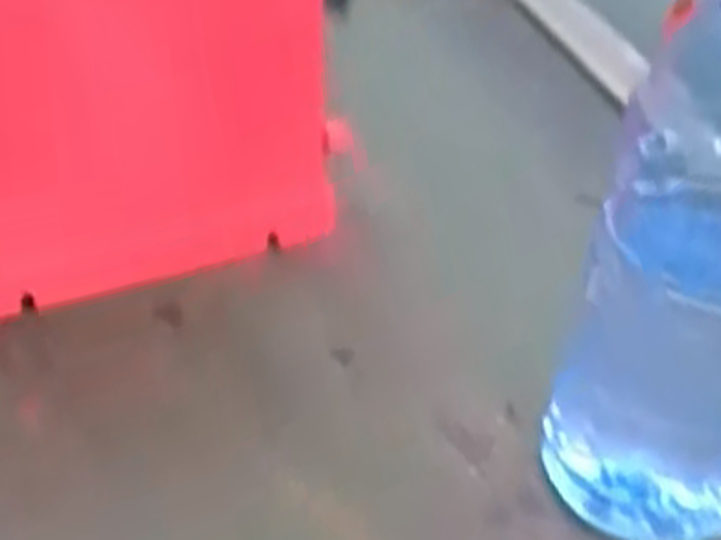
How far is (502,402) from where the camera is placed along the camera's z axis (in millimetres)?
522

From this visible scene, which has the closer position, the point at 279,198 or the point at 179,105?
the point at 179,105

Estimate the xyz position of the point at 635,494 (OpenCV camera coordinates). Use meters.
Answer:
(0.090, 0.074, 0.473)

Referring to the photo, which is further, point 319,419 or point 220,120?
point 220,120

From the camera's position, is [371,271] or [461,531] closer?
[461,531]

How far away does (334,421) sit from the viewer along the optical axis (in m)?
0.505

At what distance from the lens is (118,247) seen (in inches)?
34.16

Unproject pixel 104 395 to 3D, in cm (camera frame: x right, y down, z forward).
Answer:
(-9.4, 4.6, 51.9)

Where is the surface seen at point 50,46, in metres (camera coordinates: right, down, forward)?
(-0.140, -0.101, 0.636)

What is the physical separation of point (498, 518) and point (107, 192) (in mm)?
408

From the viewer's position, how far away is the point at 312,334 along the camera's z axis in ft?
1.778

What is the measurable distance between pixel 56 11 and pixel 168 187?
0.750 ft

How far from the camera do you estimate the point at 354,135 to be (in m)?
0.612

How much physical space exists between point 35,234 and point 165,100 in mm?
142

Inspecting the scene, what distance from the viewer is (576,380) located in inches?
18.57

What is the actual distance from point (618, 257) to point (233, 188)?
0.433 meters

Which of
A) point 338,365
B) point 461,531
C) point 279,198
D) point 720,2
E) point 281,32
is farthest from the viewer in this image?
point 279,198

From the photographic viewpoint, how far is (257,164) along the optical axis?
832mm

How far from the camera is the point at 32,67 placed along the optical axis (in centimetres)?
65.3

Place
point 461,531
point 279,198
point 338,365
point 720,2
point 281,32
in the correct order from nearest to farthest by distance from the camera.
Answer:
1. point 720,2
2. point 461,531
3. point 338,365
4. point 281,32
5. point 279,198

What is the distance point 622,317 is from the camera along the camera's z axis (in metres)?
0.441

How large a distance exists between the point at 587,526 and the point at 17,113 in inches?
14.30

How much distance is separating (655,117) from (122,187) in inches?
17.18
